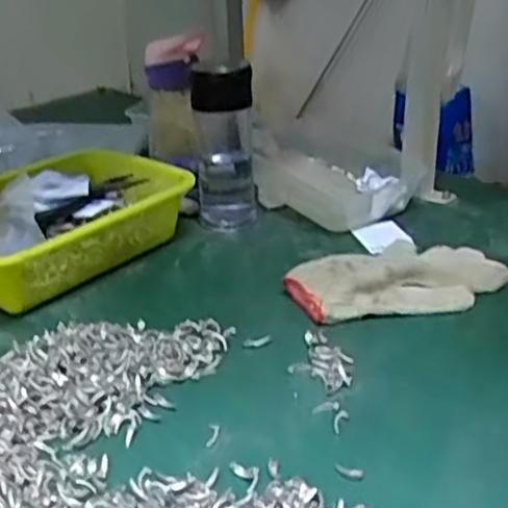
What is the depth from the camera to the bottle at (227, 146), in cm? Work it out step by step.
Edge pixels: (221, 65), (226, 229)
Physical size parallel to the image plane ~ 18.5 cm
Size in the image = sqrt((226 - 221)**2 + (229 - 65)**2) = 164 px
Focal length ~ 710 px
Depth = focal length * physical size / size in the image = 710 * 18.5 / 164 = 80.1 cm
